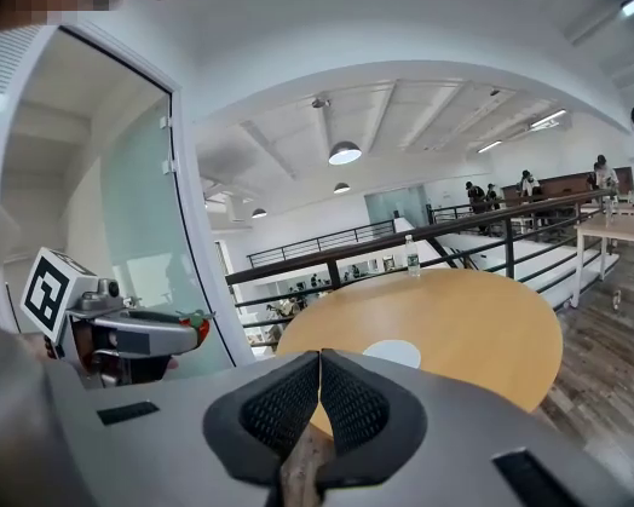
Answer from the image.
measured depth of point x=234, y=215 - 404 centimetres
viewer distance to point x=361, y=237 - 629 centimetres
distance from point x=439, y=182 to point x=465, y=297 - 710 centimetres
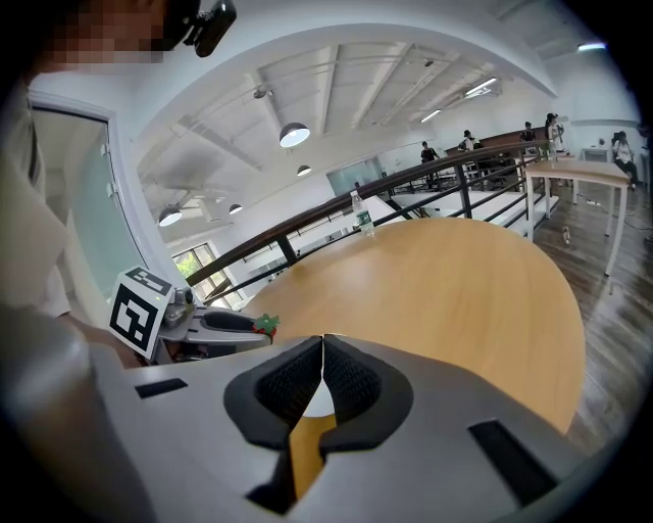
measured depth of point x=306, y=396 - 8 centimetres
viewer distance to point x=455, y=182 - 331 centimetres
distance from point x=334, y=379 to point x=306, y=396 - 2 centimetres
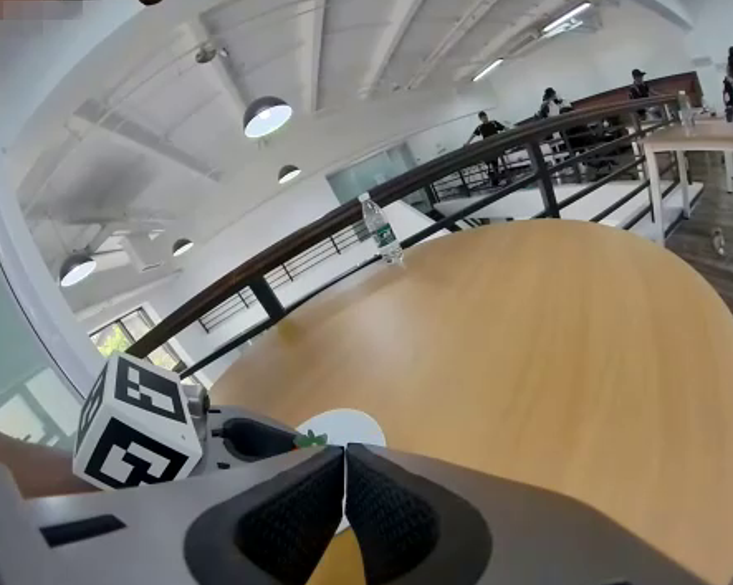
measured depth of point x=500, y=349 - 27 centimetres
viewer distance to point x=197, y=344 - 520 centimetres
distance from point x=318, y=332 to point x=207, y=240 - 603 centimetres
